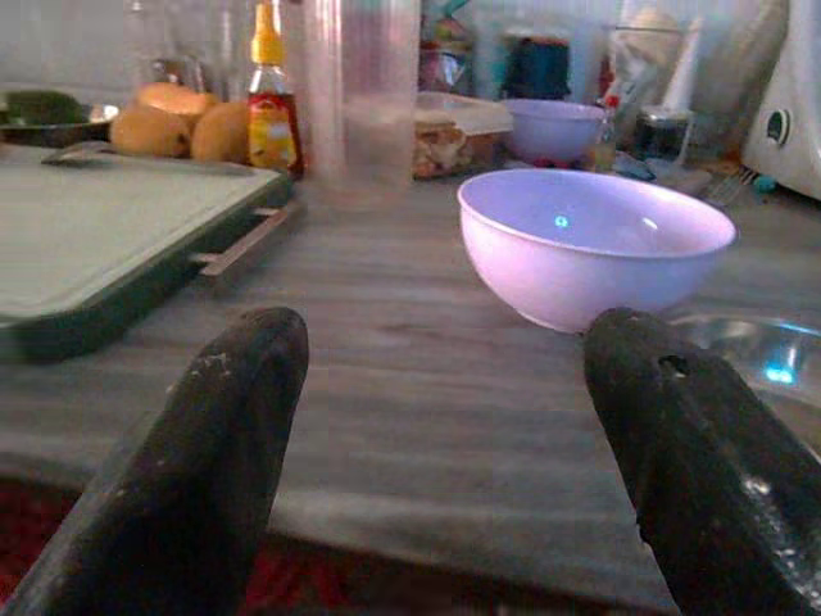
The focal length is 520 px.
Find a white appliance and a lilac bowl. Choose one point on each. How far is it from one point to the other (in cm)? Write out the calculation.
White appliance: pixel (783, 148), depth ≈ 53.7 cm
Lilac bowl: pixel (606, 259), depth ≈ 22.9 cm
Difference in the image plane ≈ 33.3 cm
Depth difference = 53.7 − 22.9 = 30.8 cm
Straight-line distance = √(difference in the image plane² + depth difference²) = √(33.3² + 30.8²) = 45.4 cm
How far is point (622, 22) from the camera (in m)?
0.628
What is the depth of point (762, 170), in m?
0.577
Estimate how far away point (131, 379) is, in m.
0.224
